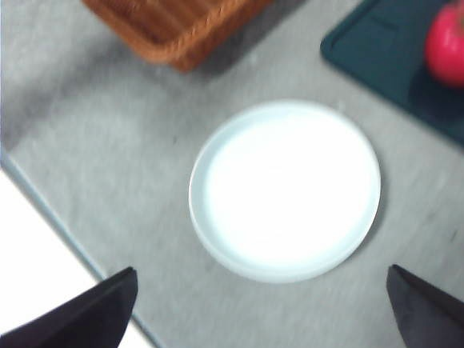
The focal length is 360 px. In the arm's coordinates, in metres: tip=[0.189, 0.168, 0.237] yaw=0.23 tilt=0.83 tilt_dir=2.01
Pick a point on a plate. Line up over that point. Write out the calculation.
Plate: pixel (285, 187)
Where the gripper would land: (314, 327)
Error right in the image ≈ -0.022 m
Error up in the image ≈ 0.131 m
Image right, in the arm's axes = (cos(yaw), sin(yaw)) = (cos(0.23), sin(0.23)) = (0.974, 0.228)
Image up, in the arm's axes = (-sin(yaw), cos(yaw)) = (-0.228, 0.974)
Move = error right × image right + error up × image up = -0.022 × (0.974, 0.228) + 0.131 × (-0.228, 0.974) = (-0.051, 0.123) m
Goal = tip + move = (0.189, 0.168) + (-0.051, 0.123) = (0.138, 0.291) m
Distance to move = √((-0.051)² + 0.123²) = 0.133 m
Lined up already (within 0.02 m)? 0.133 ≥ 0.02, so no
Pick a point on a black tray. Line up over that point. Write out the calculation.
Black tray: pixel (376, 44)
Where the gripper would land: (314, 327)
Error right in the image ≈ 0.086 m
Error up in the image ≈ 0.295 m
Image right, in the arm's axes = (cos(yaw), sin(yaw)) = (cos(0.23), sin(0.23)) = (0.974, 0.228)
Image up, in the arm's axes = (-sin(yaw), cos(yaw)) = (-0.228, 0.974)
Move = error right × image right + error up × image up = 0.086 × (0.974, 0.228) + 0.295 × (-0.228, 0.974) = (0.017, 0.307) m
Goal = tip + move = (0.189, 0.168) + (0.017, 0.307) = (0.206, 0.475) m
Distance to move = √(0.017² + 0.307²) = 0.307 m
Lined up already (within 0.02 m)? 0.307 ≥ 0.02, so no
